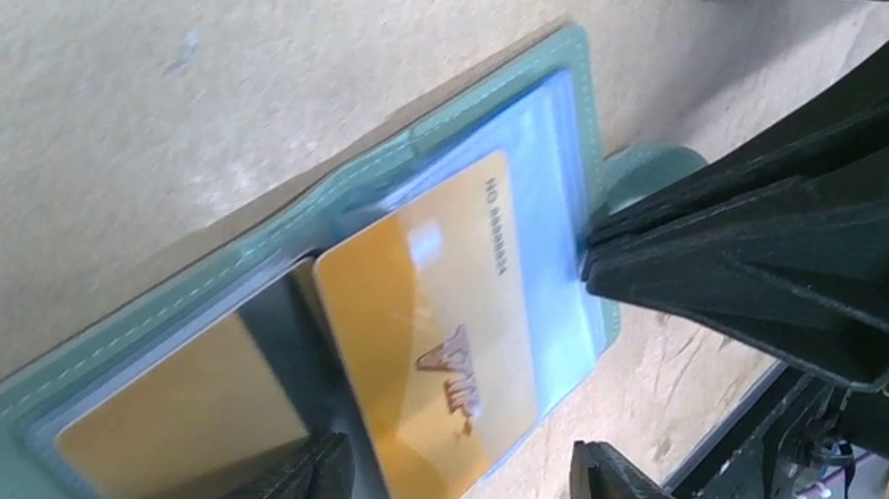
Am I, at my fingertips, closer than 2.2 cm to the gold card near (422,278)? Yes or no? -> no
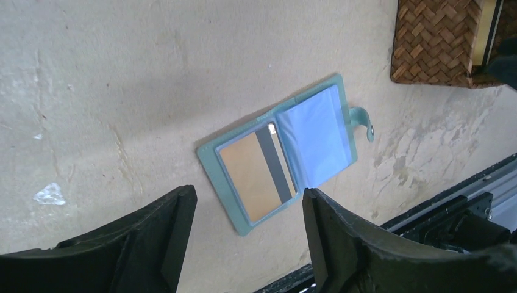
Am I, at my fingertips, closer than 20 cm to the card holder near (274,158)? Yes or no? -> yes
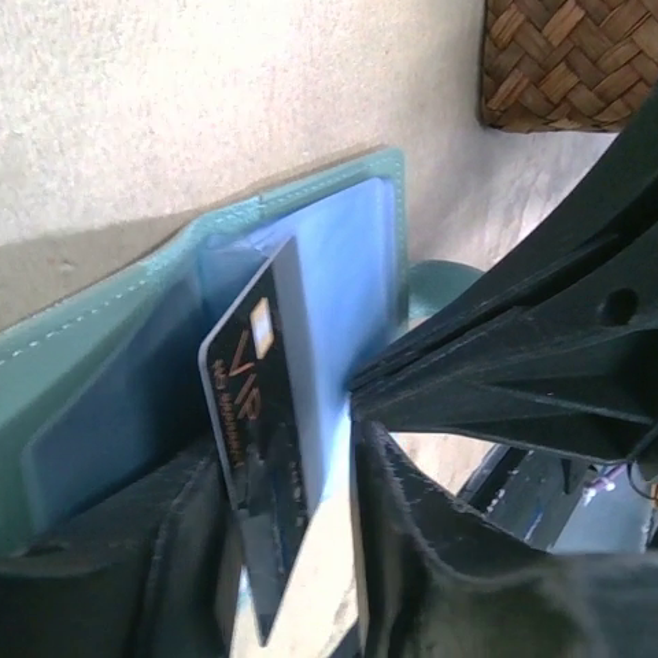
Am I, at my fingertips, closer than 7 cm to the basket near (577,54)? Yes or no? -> no
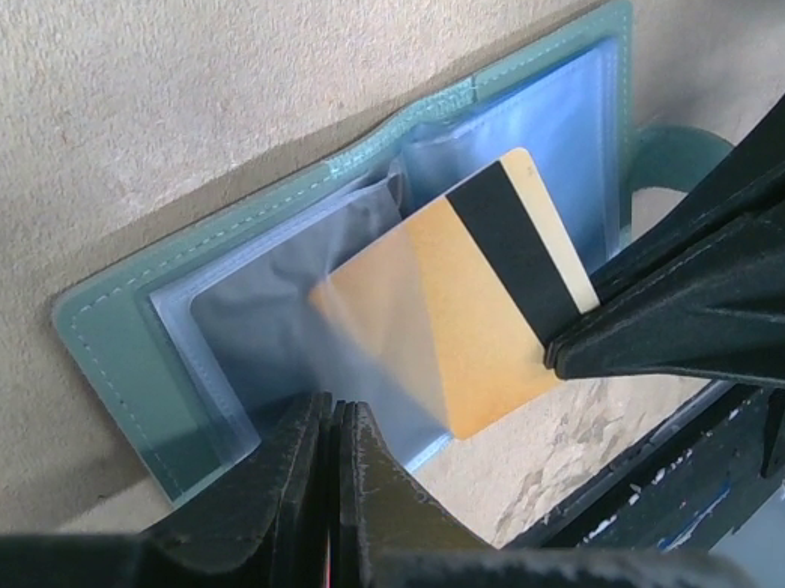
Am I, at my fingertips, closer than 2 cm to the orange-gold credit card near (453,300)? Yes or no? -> no
